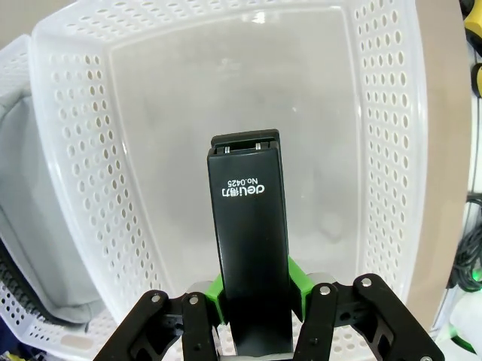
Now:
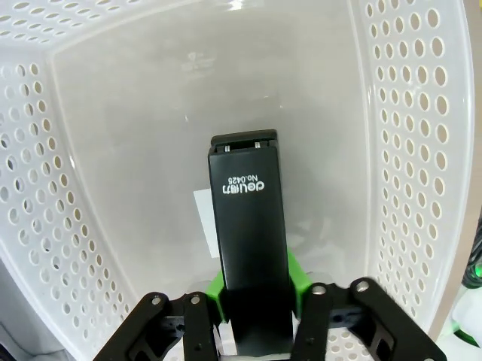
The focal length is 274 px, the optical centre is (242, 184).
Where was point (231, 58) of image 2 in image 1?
[253, 64]
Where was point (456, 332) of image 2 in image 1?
[453, 338]
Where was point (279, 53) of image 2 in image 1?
[289, 62]
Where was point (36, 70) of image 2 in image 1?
[98, 61]
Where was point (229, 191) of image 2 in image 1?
moved
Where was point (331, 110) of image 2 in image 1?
[328, 108]
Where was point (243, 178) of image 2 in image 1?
moved
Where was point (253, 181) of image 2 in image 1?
moved
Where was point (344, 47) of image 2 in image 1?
[340, 59]
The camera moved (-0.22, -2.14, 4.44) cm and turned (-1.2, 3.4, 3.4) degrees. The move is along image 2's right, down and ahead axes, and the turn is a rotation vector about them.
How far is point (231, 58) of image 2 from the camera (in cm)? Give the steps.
In image 1: (253, 64)
Lens distortion: too large to triangulate
Depth: about 13.2 cm
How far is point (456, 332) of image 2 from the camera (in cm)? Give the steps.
In image 1: (453, 338)
Lens distortion: too large to triangulate
Depth: about 45.0 cm
